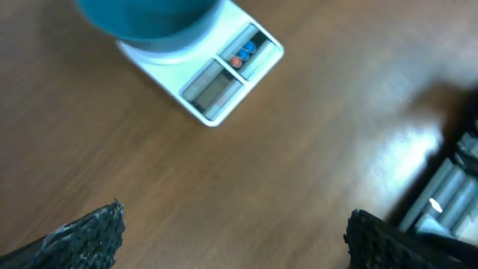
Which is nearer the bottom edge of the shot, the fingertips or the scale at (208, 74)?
the fingertips

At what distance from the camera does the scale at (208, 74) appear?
32.2 cm

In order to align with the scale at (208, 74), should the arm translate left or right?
left

